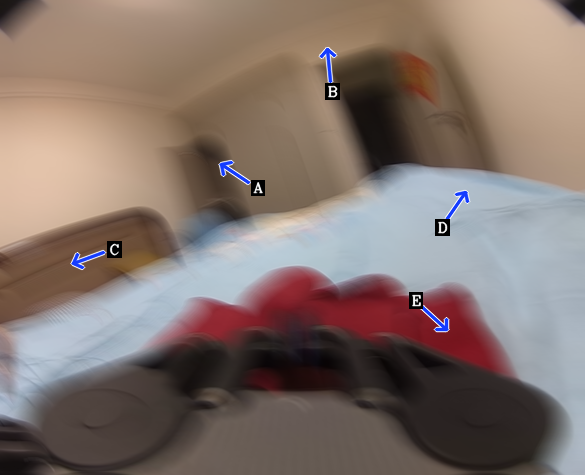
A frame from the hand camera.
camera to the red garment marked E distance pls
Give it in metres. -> approx. 0.18 m
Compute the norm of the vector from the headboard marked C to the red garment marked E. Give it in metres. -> approx. 2.06 m
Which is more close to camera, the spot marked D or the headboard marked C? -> the spot marked D
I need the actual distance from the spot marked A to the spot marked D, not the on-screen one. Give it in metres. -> approx. 3.80 m
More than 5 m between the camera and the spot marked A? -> no
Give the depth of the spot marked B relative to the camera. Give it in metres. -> approx. 2.46 m
